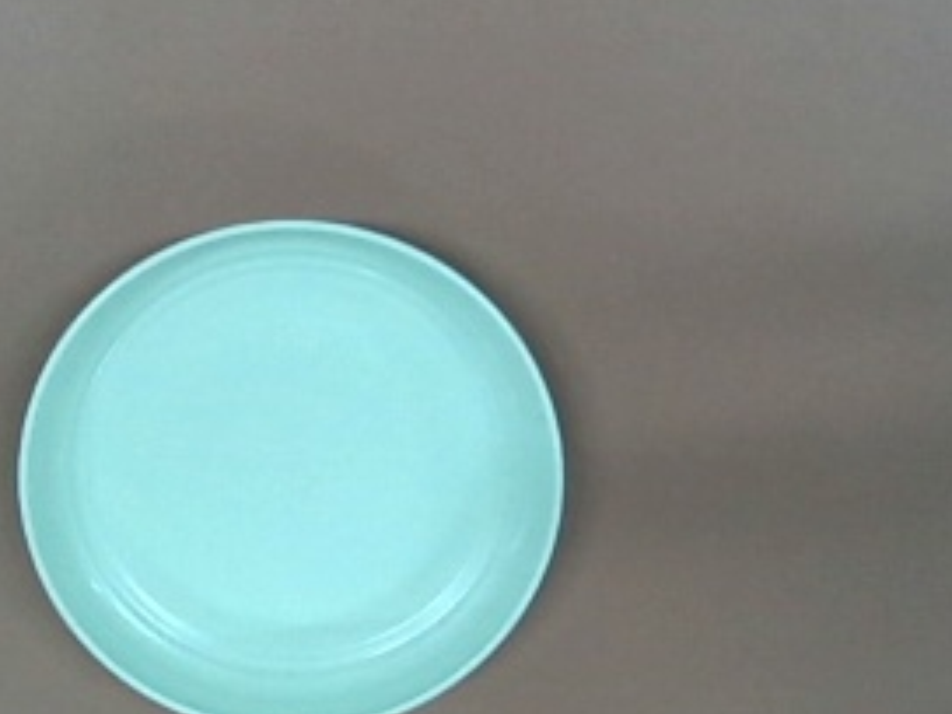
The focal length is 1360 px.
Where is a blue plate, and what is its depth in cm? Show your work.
Position in the image: (292, 456)
Edge pixels: (19, 477), (561, 477)
Apparent span = 561 − 19 = 542 px
True span ≈ 19.9 cm
Depth = focal length × true span ÷ apparent span = 1360 × 19.9 ÷ 542 = 49.9 cm
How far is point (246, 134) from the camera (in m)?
0.494
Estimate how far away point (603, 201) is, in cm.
50.4
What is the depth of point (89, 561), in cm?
51.3
